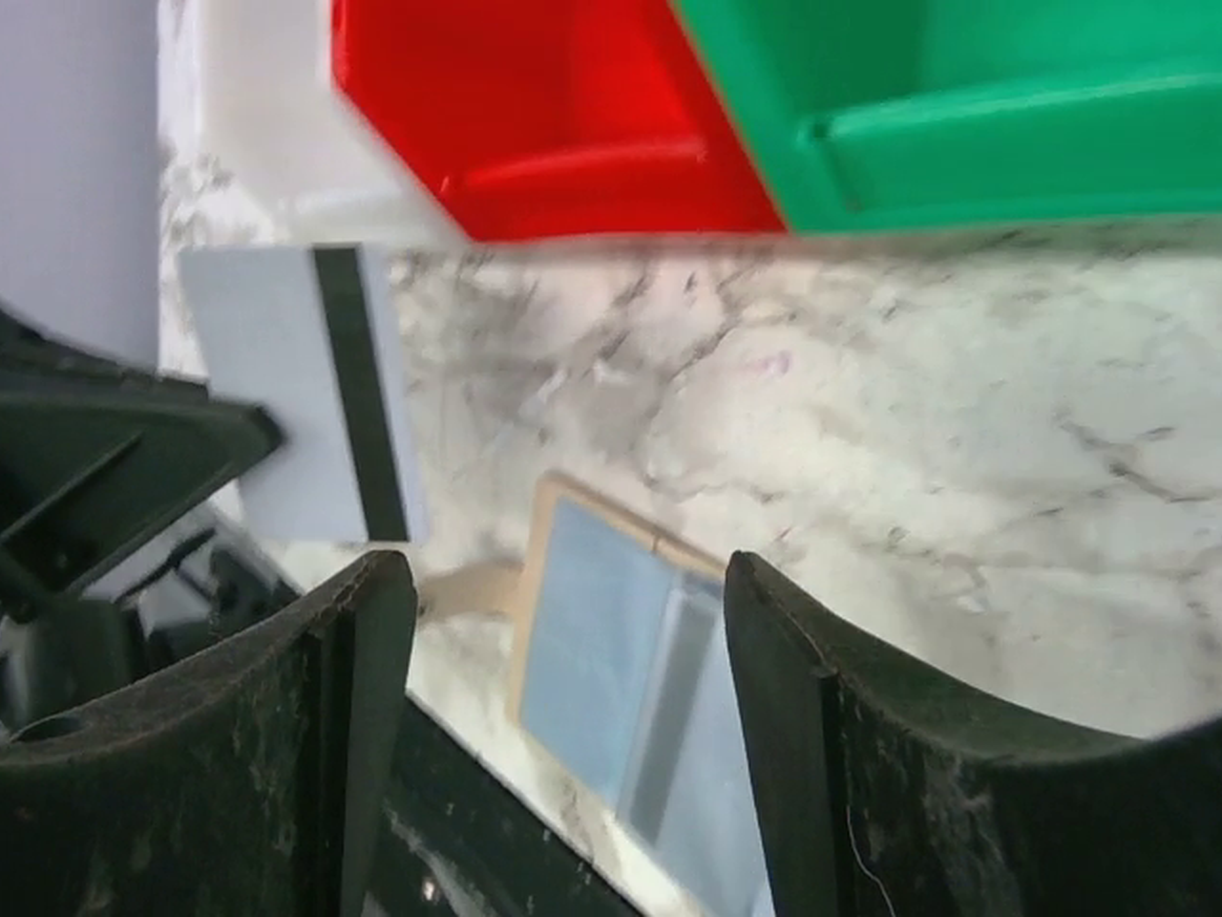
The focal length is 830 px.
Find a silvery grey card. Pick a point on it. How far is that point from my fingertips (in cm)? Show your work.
Where the fingertips would meet: at (565, 568), depth ≈ 14.9 cm
Silvery grey card: at (289, 304), depth ≈ 20.6 cm
Ahead = object depth − fingertip depth = 20.6 − 14.9 = 5.7 cm
Right of the fingertips ≈ -7.1 cm
Down from the fingertips ≈ -5.8 cm
Distance = √(ahead² + right² + down²) = √(5.7² + (-7.1)² + (-5.8)²) = 10.8 cm
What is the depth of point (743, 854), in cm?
24.3
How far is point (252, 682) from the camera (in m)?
0.086
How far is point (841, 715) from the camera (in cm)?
7.9
